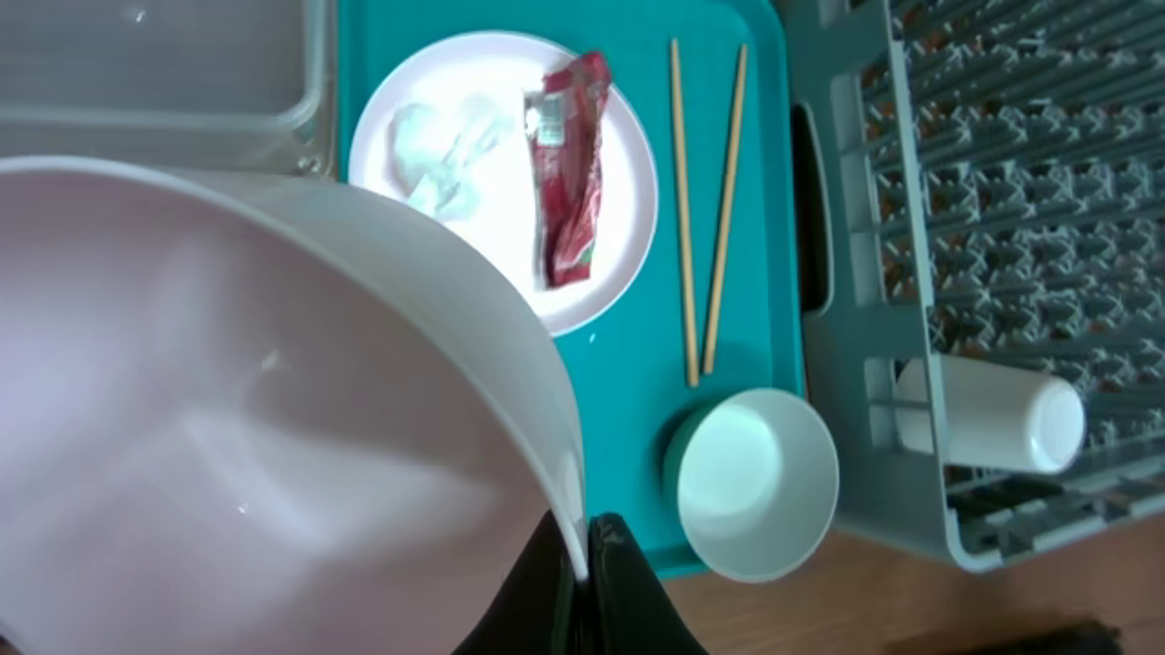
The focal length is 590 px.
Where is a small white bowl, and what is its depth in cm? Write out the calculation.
Pixel: (750, 463)
Edges: (719, 403), (796, 566)
Size in pixels = sqrt((796 - 719)**2 + (566 - 403)**2) = 180 px
Actual size ~ 11.5 cm
Distance = focal length * actual size / size in pixels = 590 * 11.5 / 180 = 37.7 cm
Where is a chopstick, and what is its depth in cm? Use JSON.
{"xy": [741, 62], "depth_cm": 42.3}
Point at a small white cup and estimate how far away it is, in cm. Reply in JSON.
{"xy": [1013, 406], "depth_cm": 34.4}
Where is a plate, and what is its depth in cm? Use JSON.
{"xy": [492, 64], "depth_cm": 35.6}
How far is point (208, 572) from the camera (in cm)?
13.4
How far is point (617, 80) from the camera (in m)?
0.397
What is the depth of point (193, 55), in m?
0.318
